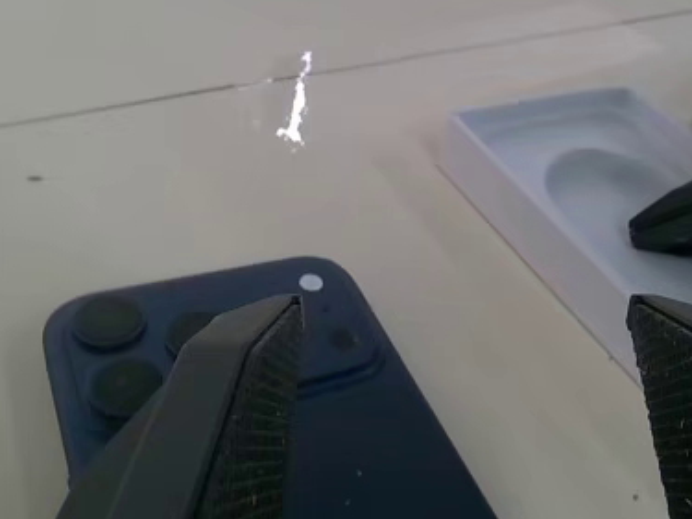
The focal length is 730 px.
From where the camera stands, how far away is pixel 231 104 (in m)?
0.262

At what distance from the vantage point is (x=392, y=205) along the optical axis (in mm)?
234

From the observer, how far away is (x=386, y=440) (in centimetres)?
15.8

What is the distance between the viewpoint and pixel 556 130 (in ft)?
0.915

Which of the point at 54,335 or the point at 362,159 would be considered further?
the point at 362,159

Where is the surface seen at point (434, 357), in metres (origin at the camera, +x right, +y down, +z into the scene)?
(0.023, 0.026, 0.190)

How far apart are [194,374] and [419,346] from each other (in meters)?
0.120

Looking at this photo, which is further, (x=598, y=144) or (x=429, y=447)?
(x=598, y=144)

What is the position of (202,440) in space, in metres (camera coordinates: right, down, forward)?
(-0.013, 0.016, 0.067)

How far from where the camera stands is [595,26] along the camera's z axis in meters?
0.376

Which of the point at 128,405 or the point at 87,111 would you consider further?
the point at 87,111

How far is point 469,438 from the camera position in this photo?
172mm

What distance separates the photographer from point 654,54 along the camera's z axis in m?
0.364

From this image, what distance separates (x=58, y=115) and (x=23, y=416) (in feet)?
0.379

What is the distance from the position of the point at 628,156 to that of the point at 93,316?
8.05 inches

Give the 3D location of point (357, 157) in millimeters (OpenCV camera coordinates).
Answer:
(4, -35, 251)

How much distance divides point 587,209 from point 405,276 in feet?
0.250

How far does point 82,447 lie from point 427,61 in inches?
8.89

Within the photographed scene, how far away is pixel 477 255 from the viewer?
223 millimetres

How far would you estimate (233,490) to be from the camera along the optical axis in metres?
0.069

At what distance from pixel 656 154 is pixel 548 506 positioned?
6.74 inches
